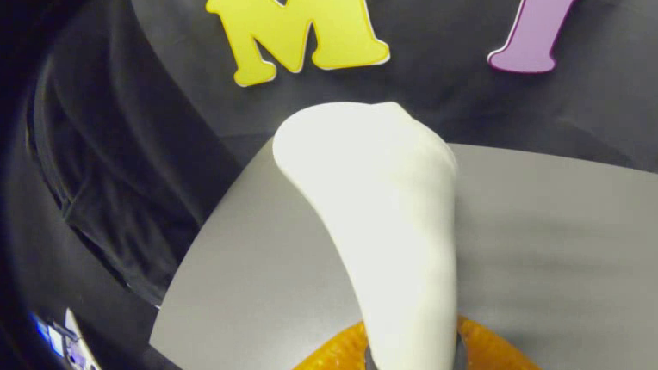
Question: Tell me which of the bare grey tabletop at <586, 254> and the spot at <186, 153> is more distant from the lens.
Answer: spot at <186, 153>

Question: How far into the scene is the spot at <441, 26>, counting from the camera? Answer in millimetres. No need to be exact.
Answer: 396

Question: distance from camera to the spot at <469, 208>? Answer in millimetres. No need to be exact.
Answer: 215

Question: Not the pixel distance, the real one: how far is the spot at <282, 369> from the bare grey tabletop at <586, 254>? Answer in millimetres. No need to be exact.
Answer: 258

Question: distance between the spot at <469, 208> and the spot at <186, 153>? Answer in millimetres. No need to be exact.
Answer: 271

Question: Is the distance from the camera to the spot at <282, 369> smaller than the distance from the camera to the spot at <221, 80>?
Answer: yes

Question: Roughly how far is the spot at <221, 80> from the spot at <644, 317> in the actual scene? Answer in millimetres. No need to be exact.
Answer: 784

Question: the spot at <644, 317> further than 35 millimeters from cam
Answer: yes

